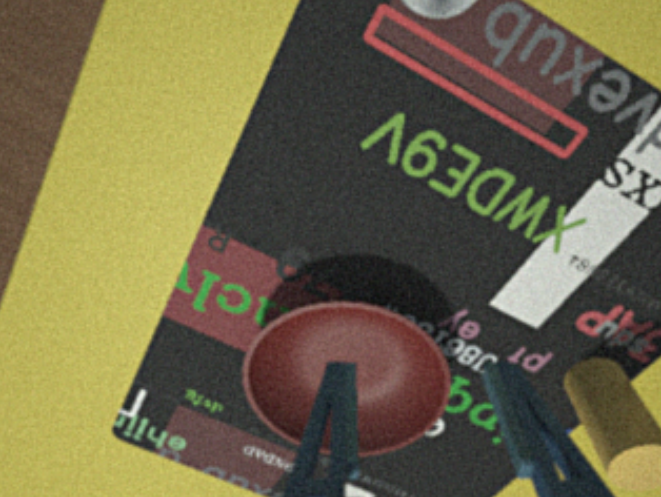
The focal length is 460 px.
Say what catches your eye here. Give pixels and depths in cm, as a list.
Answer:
- bowl [384, 365]: 29.0 cm

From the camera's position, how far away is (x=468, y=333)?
27.7 cm

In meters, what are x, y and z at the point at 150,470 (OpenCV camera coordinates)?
(-0.142, 0.174, 0.369)

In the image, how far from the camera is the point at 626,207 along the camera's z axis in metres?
0.23

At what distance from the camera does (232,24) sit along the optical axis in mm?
204

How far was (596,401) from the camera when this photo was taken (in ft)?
0.84

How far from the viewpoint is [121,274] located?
0.28m

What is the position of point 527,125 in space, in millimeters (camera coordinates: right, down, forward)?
(94, -59, 214)

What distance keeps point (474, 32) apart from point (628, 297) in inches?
6.77

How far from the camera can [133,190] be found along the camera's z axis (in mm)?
249

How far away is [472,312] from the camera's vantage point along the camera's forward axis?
269mm

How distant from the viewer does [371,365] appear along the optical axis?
0.953 feet
